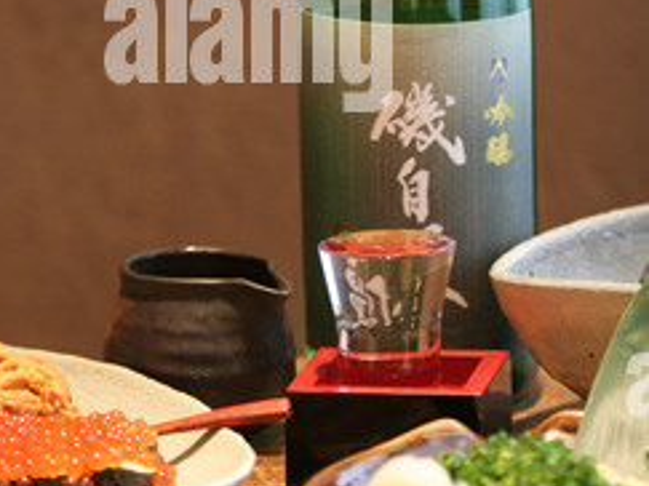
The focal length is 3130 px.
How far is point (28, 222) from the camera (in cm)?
182.5
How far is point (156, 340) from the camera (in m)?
1.350
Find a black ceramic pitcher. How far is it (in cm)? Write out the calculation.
Location: (204, 324)
Edges: (118, 295), (295, 353)
Apparent span = √((295 - 118)² + (353 - 295)²) = 186 px
True span ≈ 8.0 cm
Distance = focal length × true span / apparent span = 3130 × 8.0 / 186 = 134.6 cm
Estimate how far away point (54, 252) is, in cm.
182.9
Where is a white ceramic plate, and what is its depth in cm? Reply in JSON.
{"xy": [428, 441], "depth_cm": 120.3}
